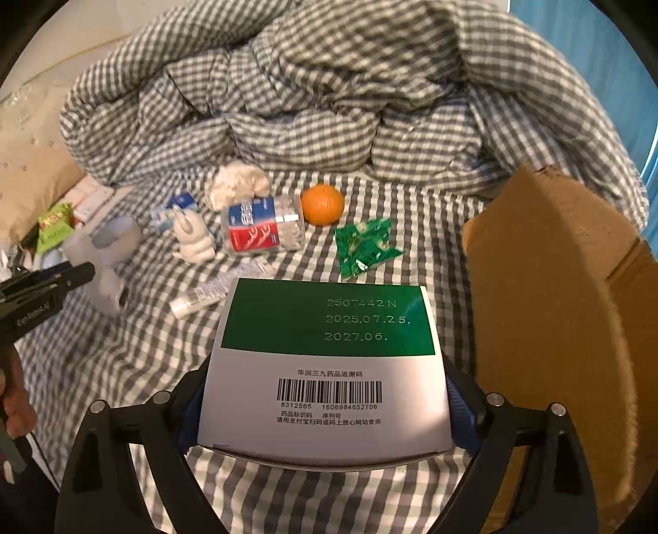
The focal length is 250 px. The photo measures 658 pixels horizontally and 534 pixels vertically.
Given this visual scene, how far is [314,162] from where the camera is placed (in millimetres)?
369

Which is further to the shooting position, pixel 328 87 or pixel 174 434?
pixel 328 87

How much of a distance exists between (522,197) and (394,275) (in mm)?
157

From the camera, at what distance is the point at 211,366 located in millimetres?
84

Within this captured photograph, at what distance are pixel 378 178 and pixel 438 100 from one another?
0.538ft

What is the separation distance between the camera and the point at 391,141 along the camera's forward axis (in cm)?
34.6

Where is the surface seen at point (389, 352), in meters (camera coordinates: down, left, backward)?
(0.028, -0.022, -0.090)

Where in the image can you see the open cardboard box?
[555, 288]

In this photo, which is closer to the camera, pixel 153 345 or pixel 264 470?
pixel 264 470

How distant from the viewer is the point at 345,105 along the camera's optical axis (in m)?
0.32

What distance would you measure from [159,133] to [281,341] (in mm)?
518

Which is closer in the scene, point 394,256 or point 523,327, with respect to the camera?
point 523,327

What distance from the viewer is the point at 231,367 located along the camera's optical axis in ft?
0.28

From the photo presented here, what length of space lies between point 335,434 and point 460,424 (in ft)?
0.14

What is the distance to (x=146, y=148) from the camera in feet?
1.19

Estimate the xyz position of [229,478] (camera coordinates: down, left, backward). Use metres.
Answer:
(0.152, 0.075, -0.134)

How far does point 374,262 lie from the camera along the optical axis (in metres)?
0.25

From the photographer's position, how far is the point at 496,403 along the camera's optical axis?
0.07 metres
